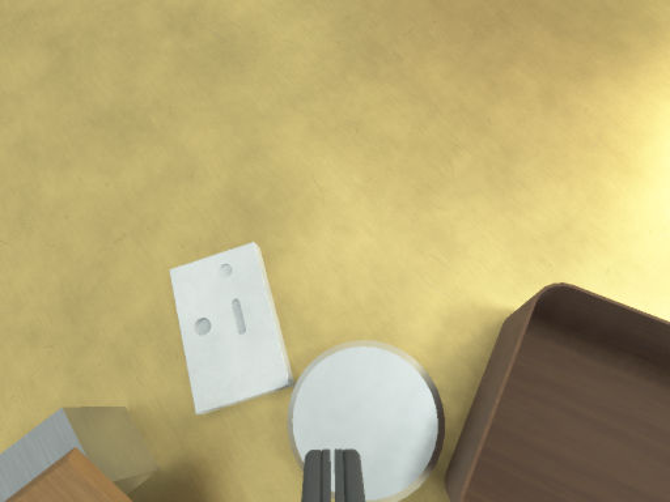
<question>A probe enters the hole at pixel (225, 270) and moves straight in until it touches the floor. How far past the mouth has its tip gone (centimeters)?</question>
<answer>0.3</answer>
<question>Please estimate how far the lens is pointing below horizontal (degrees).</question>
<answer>71</answer>
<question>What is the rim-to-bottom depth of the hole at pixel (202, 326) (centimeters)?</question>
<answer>0.7</answer>
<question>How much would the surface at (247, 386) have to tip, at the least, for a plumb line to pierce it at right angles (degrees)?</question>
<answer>0</answer>
